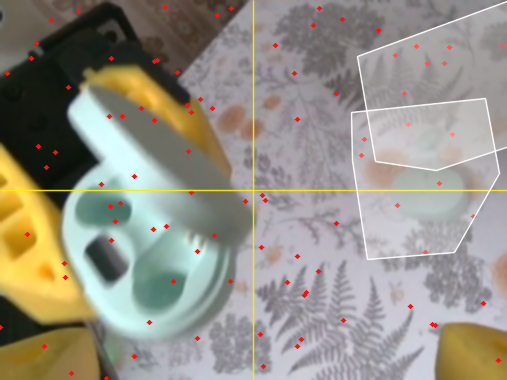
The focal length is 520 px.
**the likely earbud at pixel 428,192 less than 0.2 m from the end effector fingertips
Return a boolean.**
False

